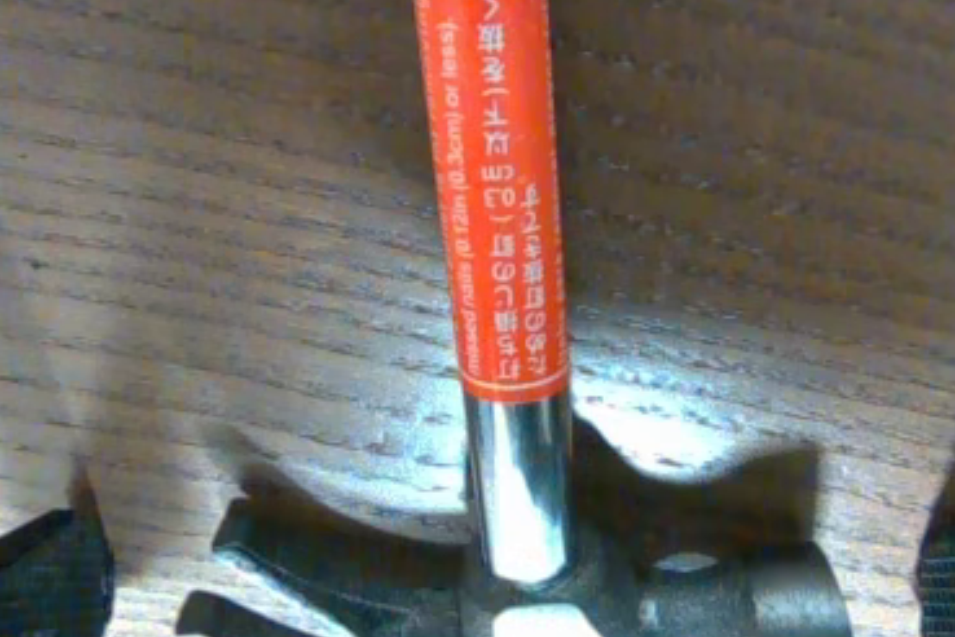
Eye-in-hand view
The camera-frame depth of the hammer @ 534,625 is 8 centimeters.
